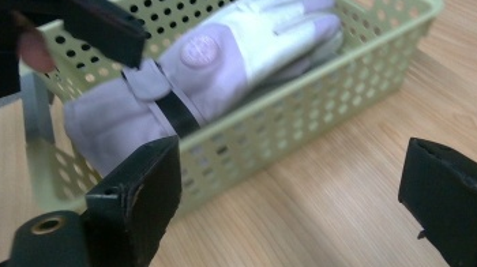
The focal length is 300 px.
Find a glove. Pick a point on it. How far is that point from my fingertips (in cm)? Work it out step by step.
Where the fingertips would meet: at (284, 158), depth: about 11.2 cm
Glove: at (265, 33), depth: about 23.5 cm
Ahead = object depth - fingertip depth = 23.5 - 11.2 = 12.3 cm
Right of the fingertips: about -0.6 cm
Down from the fingertips: about -9.2 cm
Total distance = sqrt(ahead^2 + right^2 + down^2) = sqrt(12.3^2 + (-0.6)^2 + (-9.2)^2) = 15.4 cm
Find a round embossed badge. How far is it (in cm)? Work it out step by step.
Location: (201, 49)
Edge pixels: (181, 51), (217, 51)
Size in pixels = 217 - 181 = 36 px
Physical size: about 2.9 cm
Depth = focal length * physical size / size in pixels = 300 * 2.9 / 36 = 24.2 cm
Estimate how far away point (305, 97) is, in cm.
20.0
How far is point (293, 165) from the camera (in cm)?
24.4
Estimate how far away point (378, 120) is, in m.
0.259
